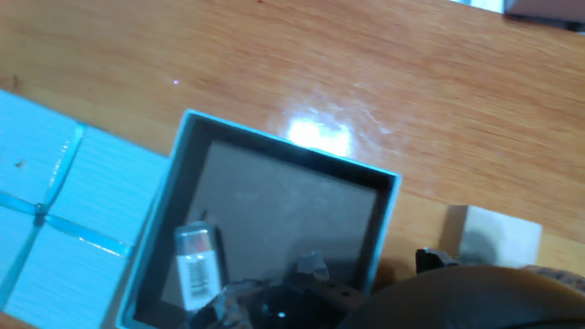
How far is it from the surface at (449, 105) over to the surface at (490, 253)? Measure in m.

0.124 m

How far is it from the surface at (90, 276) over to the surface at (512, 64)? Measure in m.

0.365 m

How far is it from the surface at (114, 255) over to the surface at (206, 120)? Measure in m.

0.123 m

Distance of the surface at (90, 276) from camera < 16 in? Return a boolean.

true

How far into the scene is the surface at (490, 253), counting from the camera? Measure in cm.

27.6 cm

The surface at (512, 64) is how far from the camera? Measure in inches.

13.3 in

